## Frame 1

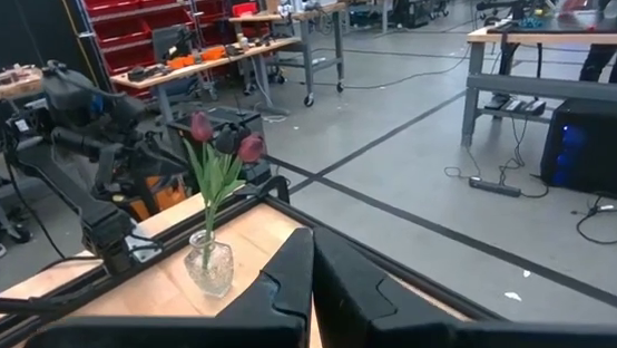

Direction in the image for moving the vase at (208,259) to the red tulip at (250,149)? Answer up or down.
Up.

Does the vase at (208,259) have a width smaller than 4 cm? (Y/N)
N.

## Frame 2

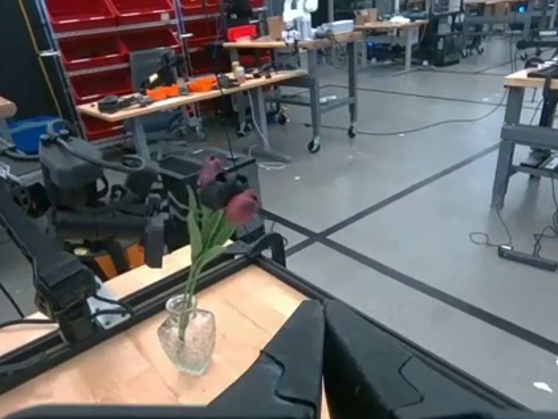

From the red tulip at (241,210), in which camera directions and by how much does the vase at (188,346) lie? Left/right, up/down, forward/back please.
Left: 9.3 cm / down: 20.0 cm / forward: 12.0 cm.

